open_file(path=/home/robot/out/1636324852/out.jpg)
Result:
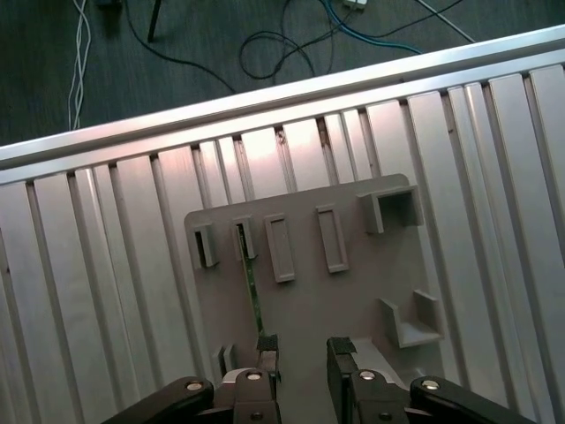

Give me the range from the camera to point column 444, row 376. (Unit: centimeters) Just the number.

31.5

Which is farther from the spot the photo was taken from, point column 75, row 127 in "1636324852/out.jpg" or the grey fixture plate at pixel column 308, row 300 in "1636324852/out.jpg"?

point column 75, row 127 in "1636324852/out.jpg"

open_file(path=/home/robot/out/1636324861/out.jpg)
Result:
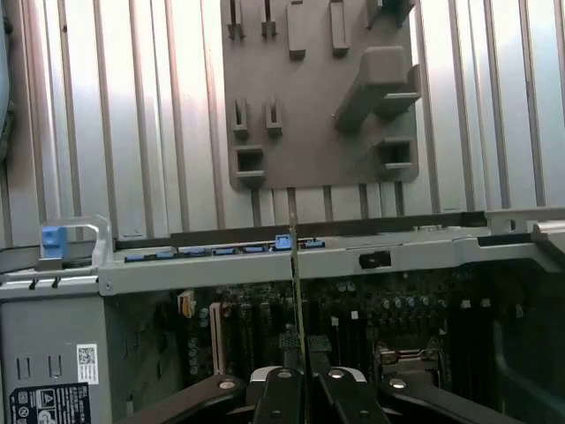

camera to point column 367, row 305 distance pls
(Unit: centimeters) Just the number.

36.6

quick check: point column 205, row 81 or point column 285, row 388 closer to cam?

point column 285, row 388

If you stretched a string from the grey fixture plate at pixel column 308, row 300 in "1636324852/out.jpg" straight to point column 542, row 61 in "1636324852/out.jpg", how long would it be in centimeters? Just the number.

31.1

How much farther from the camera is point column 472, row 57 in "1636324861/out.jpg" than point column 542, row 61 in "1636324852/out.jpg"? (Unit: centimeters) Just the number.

6.6

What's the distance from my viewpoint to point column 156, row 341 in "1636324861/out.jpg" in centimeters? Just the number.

30.4

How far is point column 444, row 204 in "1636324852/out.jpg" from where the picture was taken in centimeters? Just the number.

32.4

